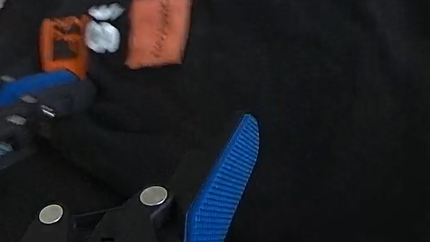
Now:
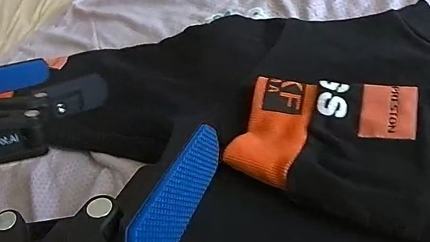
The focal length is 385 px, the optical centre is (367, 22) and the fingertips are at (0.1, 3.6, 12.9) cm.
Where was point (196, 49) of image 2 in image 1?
[19, 4]
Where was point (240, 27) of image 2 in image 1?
out of view
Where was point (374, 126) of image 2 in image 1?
[142, 52]
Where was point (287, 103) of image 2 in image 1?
[70, 47]
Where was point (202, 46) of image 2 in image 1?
[21, 0]
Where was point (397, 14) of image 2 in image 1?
out of view
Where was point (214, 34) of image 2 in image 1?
out of view
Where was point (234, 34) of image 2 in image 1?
out of view
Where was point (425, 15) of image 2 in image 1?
out of view
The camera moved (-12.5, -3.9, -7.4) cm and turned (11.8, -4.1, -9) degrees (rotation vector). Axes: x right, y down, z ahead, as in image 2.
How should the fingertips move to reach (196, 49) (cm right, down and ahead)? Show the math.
Match in image 1: (19, 4)
Lens distortion: too large to triangulate
Estimated depth ≈ 32.5 cm
Right of the camera ≈ -15.6 cm
Down from the camera ≈ 2.5 cm
From the fingertips = (right, down, depth) − fingertips = (-15.6, 2.5, 32.5) − (0.1, 3.6, 12.9) = (-15.7, -1.1, 19.6) cm
Is that point where the fingertips would close? no
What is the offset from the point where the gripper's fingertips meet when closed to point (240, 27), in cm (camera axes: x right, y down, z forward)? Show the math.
Match in image 1: out of view, so can't triangulate
Estimated depth ≈ 34.3 cm
Right of the camera ≈ -11.8 cm
Down from the camera ≈ 0.5 cm
From the fingertips = (right, down, depth) − fingertips = (-11.8, 0.5, 34.3) − (0.1, 3.6, 12.9) = (-11.9, -3.1, 21.4) cm
Is that point where the fingertips would close? no
